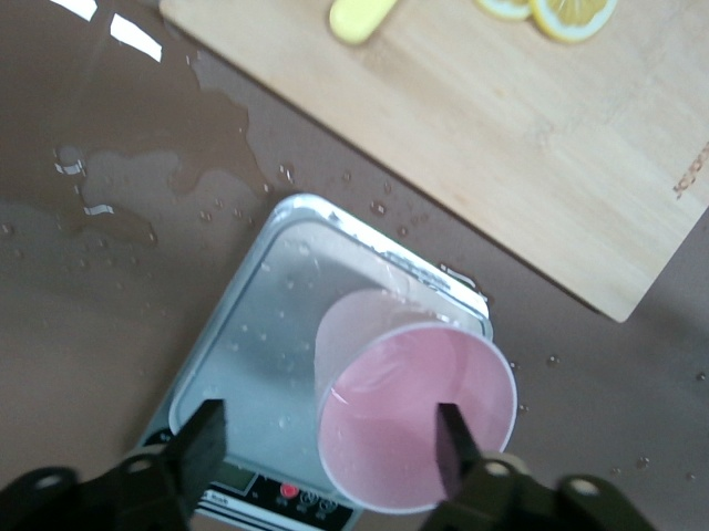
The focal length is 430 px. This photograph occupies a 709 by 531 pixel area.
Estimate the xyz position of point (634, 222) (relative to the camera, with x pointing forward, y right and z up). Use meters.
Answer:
(0.275, 0.178, 0.031)

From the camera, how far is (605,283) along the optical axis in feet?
0.927

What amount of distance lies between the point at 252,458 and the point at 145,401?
3.06 inches

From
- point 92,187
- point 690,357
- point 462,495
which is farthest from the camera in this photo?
point 690,357

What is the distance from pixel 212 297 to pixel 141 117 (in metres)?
0.104

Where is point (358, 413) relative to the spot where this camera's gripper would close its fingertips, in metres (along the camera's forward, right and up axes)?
(0.062, 0.011, -0.013)

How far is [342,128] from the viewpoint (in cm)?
22.8

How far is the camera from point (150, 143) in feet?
0.742

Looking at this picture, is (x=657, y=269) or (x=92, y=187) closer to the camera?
(x=92, y=187)

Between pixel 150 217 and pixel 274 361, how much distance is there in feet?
0.344

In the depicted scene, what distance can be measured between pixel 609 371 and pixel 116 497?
33.0 cm

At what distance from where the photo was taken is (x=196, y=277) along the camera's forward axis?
24.8cm

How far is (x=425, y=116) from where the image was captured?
0.765 feet

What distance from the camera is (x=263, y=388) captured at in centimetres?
23.1

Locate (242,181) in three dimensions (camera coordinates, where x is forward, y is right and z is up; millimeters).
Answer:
(239, -65, 49)

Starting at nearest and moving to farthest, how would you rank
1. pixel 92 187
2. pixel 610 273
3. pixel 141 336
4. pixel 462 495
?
pixel 462 495 → pixel 92 187 → pixel 141 336 → pixel 610 273

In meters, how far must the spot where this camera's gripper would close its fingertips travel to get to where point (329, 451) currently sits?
0.016

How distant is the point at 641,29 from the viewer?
0.797ft

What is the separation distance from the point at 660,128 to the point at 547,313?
134 mm

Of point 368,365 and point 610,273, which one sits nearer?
point 368,365

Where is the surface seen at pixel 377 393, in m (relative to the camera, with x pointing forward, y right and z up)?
(0.234, 0.010, -0.067)

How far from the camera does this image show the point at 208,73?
22.3cm

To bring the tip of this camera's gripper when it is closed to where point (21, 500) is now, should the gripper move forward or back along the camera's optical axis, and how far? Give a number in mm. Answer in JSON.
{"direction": "back", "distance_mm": 70}

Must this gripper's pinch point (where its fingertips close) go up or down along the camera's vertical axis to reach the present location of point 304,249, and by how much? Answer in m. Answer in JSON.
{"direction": "up", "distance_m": 0.073}

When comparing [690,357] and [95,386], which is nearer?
[95,386]

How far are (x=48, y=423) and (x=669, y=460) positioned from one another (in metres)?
0.460

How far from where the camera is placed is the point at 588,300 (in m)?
0.284
